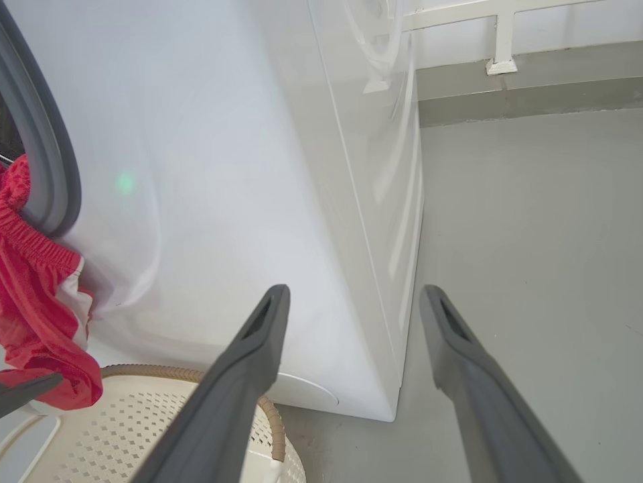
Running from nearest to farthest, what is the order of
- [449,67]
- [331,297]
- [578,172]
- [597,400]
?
[331,297] → [597,400] → [578,172] → [449,67]

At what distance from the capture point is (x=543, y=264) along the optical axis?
1.591ft

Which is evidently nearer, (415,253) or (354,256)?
(354,256)

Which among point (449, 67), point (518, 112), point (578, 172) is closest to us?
point (578, 172)

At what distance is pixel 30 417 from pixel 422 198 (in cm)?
62.1

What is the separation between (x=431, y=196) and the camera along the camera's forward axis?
667 millimetres

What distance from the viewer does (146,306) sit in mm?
294

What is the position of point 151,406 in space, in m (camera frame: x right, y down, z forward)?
(-0.214, 0.208, 0.423)

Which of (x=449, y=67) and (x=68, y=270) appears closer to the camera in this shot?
(x=68, y=270)

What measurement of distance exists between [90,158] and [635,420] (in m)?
0.541

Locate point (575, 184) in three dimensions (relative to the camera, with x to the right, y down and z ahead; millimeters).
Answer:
(480, -108, 586)

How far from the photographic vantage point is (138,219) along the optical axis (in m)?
0.228

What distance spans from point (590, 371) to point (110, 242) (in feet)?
1.694

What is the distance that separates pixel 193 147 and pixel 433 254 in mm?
485

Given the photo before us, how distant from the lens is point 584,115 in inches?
28.56

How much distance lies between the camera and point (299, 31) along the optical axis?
0.132 meters

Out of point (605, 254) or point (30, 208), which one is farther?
point (605, 254)

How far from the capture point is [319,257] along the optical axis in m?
0.182

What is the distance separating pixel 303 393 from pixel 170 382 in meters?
0.148

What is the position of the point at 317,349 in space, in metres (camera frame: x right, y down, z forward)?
(-0.003, 0.090, 0.269)

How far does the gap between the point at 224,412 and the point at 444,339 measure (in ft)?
0.170

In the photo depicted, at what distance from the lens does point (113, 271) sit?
29.6 cm

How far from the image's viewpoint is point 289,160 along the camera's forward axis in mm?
140
